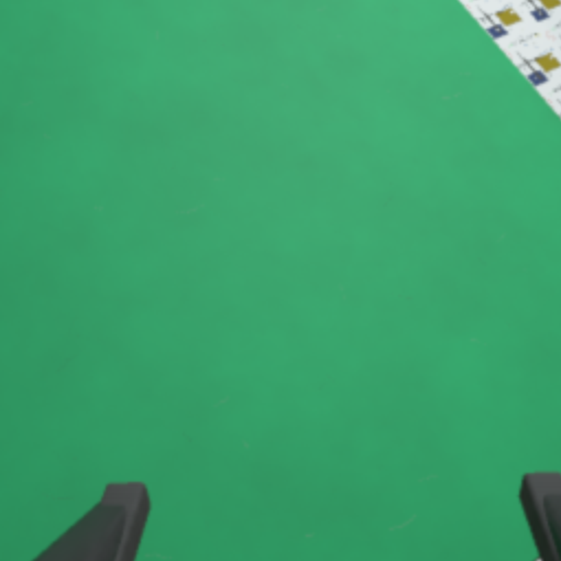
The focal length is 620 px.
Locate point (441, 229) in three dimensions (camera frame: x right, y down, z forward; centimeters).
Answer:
(10.9, -3.2, 41.3)

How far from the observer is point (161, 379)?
339mm

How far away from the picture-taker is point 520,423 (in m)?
0.36

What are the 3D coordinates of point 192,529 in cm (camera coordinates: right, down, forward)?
(-4.3, 12.5, 30.6)

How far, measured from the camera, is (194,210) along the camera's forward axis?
0.39 metres

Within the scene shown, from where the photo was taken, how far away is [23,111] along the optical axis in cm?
40.5

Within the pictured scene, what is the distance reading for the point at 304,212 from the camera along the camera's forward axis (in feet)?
1.32

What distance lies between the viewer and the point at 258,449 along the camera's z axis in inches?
12.93

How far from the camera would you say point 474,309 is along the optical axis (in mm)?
388

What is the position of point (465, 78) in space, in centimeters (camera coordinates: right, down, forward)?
(14.4, -15.3, 48.1)

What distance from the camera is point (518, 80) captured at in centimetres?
49.0

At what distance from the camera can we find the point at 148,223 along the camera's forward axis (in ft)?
1.25
